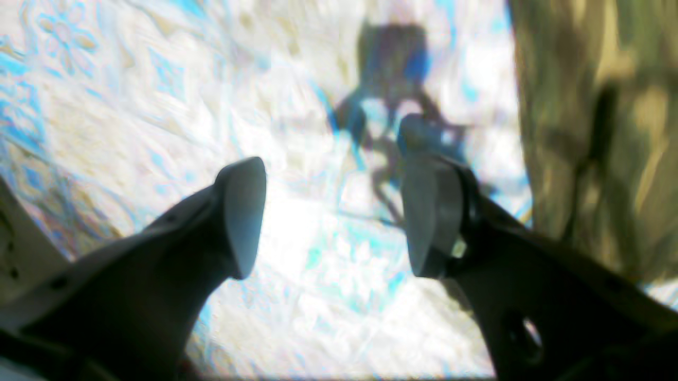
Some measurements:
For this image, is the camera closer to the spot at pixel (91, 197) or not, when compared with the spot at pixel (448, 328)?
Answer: no
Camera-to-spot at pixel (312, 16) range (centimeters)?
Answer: about 16 cm
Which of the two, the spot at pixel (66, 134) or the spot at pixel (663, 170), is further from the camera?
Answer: the spot at pixel (66, 134)
